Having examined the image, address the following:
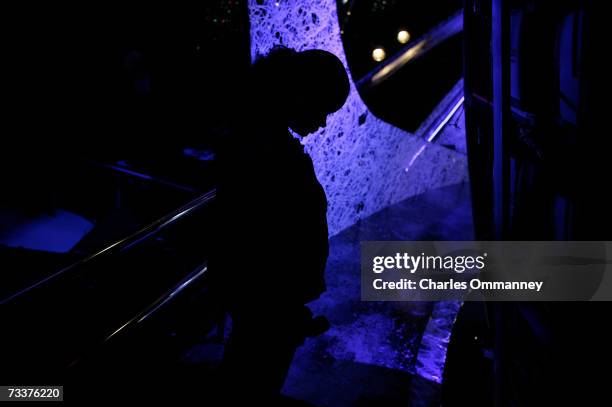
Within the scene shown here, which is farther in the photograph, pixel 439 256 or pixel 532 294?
pixel 439 256

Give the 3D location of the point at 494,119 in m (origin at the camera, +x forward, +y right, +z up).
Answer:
(1.66, 0.85, 0.38)

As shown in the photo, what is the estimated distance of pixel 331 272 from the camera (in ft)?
11.6

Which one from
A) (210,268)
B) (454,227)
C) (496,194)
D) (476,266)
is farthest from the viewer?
(454,227)

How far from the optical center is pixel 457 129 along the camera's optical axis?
521cm

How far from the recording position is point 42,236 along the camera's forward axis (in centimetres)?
501

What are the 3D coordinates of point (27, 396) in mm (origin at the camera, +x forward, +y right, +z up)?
(1646, -1247, -864)

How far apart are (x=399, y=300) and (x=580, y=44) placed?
216cm

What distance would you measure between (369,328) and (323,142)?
1.73m

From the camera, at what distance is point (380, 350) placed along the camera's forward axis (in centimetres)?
261

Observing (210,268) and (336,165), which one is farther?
(336,165)

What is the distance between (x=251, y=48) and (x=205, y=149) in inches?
103

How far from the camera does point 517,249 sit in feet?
6.68

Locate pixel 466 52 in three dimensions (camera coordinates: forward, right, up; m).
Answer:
(2.84, 1.24, 1.17)

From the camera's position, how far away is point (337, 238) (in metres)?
3.96

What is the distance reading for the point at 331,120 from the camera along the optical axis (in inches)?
140

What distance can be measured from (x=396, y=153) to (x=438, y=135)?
0.92m

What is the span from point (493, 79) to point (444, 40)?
13.6ft

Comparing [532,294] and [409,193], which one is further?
[409,193]

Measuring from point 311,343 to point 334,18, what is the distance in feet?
9.31

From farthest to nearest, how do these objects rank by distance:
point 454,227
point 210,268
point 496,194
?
point 454,227, point 496,194, point 210,268

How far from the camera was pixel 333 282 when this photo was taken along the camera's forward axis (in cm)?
337

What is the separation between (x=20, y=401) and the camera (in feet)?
5.44
